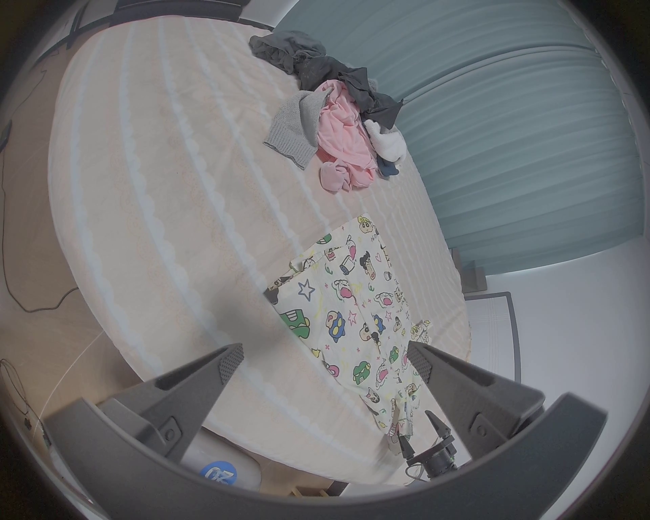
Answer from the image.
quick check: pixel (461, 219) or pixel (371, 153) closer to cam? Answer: Pixel (371, 153).
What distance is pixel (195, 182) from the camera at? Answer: Approx. 171 millimetres.
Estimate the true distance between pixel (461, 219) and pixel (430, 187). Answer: Approx. 397 millimetres.
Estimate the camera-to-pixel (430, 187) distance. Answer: Approx. 1274 millimetres.
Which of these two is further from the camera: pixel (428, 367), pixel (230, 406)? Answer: Pixel (230, 406).
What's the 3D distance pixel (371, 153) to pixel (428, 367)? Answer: Approx. 493 millimetres.
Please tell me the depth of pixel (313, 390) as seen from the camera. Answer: Approx. 225 millimetres.
